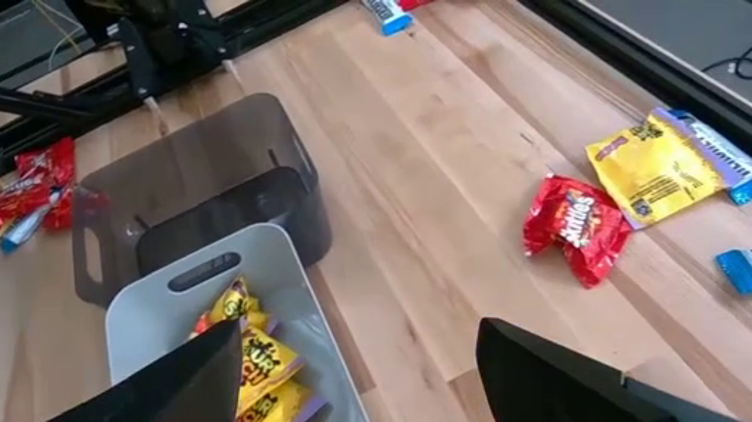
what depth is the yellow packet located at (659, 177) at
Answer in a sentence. Measured from the camera, the yellow packet located at (659, 177) is 0.337 m away.
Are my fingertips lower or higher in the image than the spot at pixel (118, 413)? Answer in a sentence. The fingertips are higher in the image.
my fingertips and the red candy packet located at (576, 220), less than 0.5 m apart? Yes
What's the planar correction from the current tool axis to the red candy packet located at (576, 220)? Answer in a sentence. The in-plane displacement from the gripper axis to the red candy packet located at (576, 220) amounts to 0.173 m to the right and 0.036 m down.
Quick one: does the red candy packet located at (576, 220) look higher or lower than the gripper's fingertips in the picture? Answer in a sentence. In the picture, the red candy packet located at (576, 220) appears higher than the gripper's fingertips.
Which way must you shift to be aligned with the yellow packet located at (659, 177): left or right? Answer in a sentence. From the hand's current position, the yellow packet located at (659, 177) is to the right.
